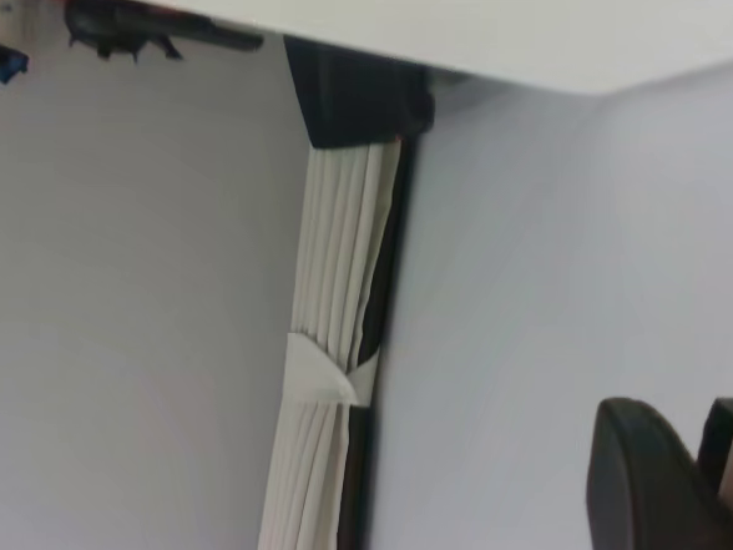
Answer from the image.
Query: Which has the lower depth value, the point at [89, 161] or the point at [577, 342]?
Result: the point at [577, 342]
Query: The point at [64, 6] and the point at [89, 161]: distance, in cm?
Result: 23.8 centimetres
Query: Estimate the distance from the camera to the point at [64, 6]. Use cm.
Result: 115.4 centimetres
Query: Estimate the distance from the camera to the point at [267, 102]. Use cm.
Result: 134.1 centimetres
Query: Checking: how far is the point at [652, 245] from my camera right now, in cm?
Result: 55.2 centimetres
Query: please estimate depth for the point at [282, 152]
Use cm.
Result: 135.3 centimetres
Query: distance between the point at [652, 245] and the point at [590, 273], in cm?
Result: 7.9 centimetres
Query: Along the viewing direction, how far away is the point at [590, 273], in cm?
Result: 62.4 centimetres
